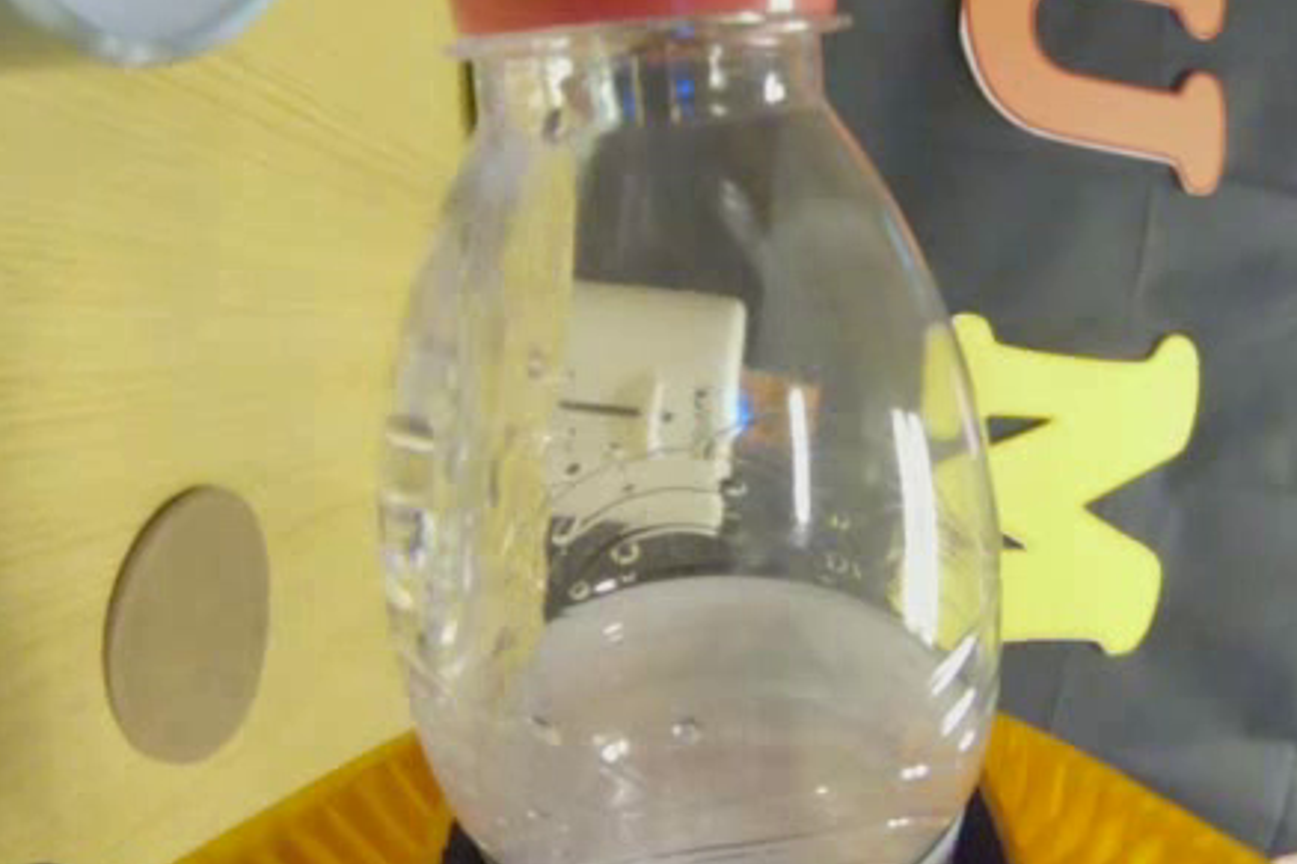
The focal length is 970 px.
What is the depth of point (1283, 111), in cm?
88.0
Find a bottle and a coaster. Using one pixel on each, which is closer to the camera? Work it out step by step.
Bottle: at (695, 532), depth ≈ 8.0 cm
Coaster: at (191, 622), depth ≈ 33.5 cm
Comparison: 8.0 < 33.5
Closer: bottle
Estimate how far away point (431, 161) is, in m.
0.541
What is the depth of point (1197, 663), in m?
0.881
